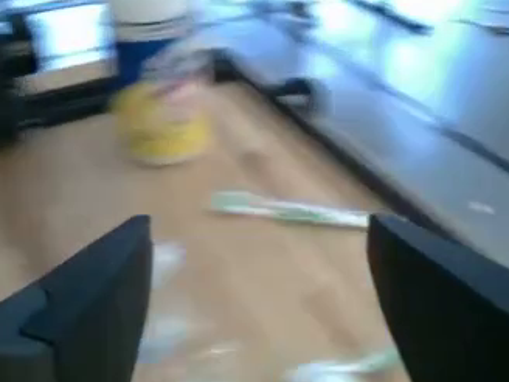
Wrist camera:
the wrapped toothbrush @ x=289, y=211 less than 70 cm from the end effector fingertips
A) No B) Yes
B
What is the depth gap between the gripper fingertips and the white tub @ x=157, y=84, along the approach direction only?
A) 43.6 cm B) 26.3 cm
A
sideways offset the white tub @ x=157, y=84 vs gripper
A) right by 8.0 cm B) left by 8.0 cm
B
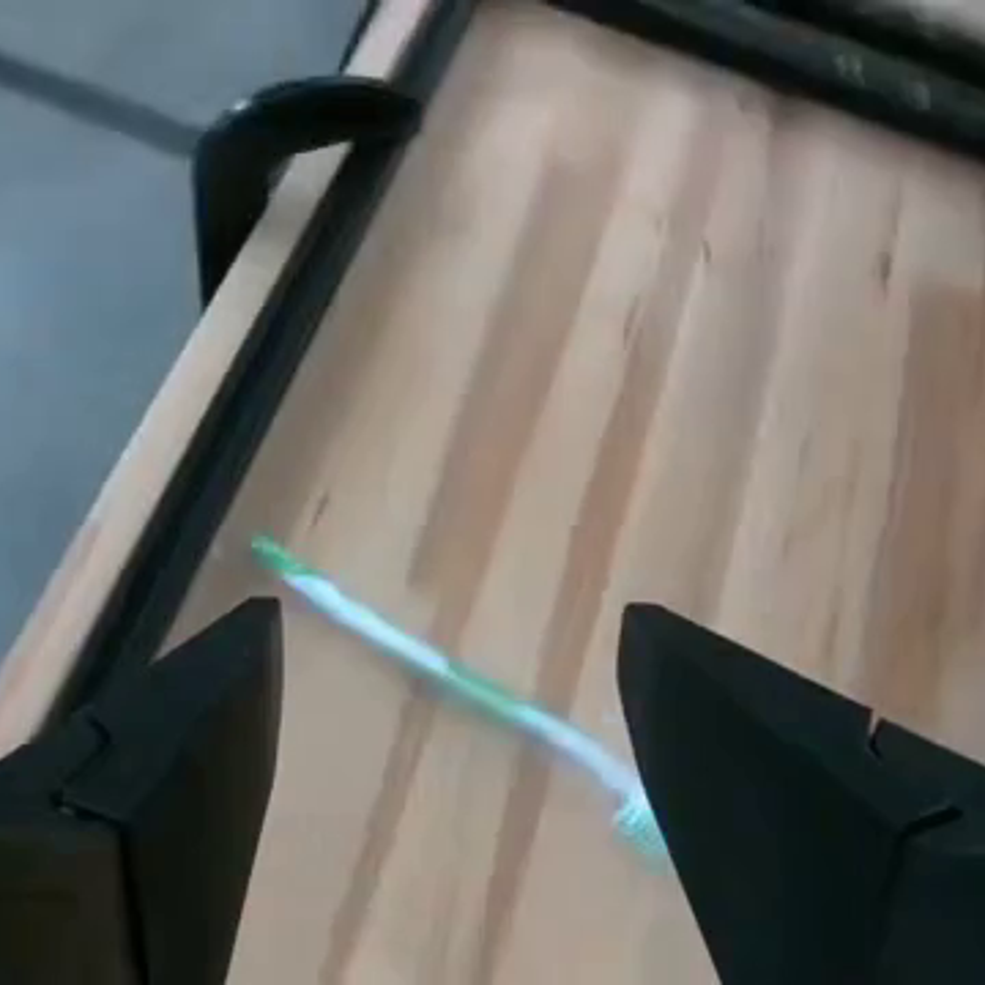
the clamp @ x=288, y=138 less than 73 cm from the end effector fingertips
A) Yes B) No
A
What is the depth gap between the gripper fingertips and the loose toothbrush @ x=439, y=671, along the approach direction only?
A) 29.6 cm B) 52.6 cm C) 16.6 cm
C
